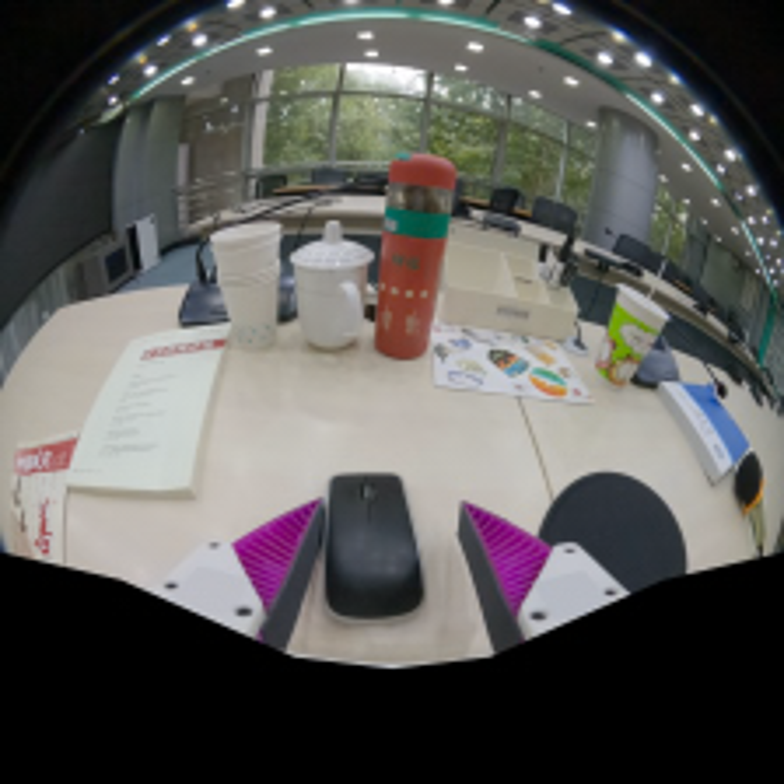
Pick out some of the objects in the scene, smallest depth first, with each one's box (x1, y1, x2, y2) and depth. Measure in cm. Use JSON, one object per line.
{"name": "black computer mouse", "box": [326, 476, 424, 620], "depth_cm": 14.5}
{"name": "red bottle", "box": [374, 154, 455, 360], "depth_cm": 23.2}
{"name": "white paper cup", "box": [210, 224, 280, 276], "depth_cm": 25.4}
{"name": "green patterned paper cup", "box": [595, 284, 668, 388], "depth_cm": 28.7}
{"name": "white ceramic mug", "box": [294, 266, 368, 350], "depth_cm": 30.1}
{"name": "white paper cup", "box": [220, 280, 280, 350], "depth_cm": 30.2}
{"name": "sticker sheet", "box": [430, 326, 592, 406], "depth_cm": 36.4}
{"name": "black computer mouse", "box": [276, 276, 298, 322], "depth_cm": 40.0}
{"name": "beige storage box", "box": [441, 238, 578, 340], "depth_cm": 42.5}
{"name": "black office chair", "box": [490, 189, 525, 217], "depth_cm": 224.9}
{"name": "black office chair", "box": [532, 196, 578, 234], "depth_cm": 234.6}
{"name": "black office chair", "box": [312, 168, 346, 186], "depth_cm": 326.0}
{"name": "black office chair", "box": [256, 175, 287, 200], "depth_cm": 345.7}

